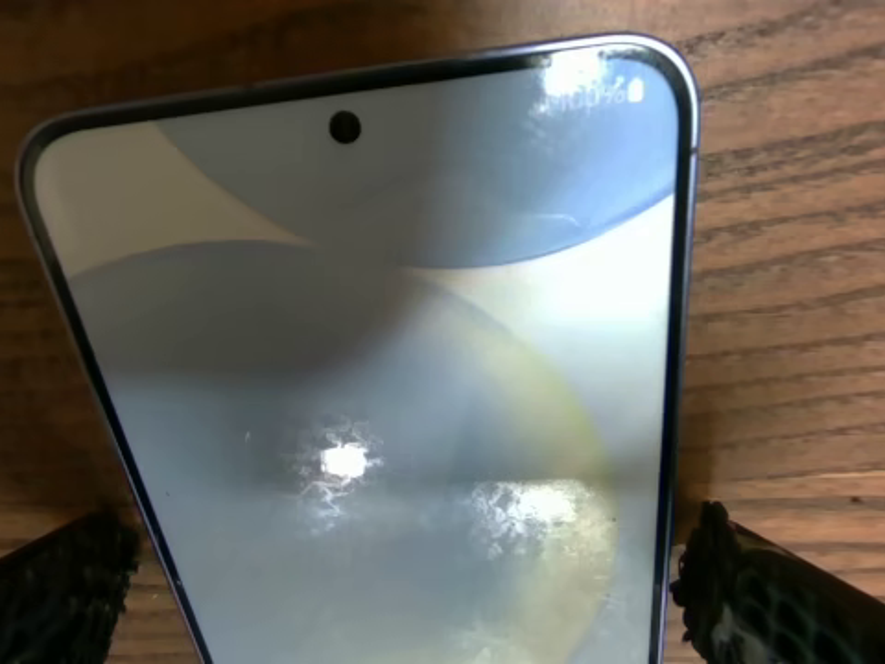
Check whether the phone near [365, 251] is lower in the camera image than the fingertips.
no

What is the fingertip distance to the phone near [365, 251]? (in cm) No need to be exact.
5

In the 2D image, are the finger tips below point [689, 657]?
no

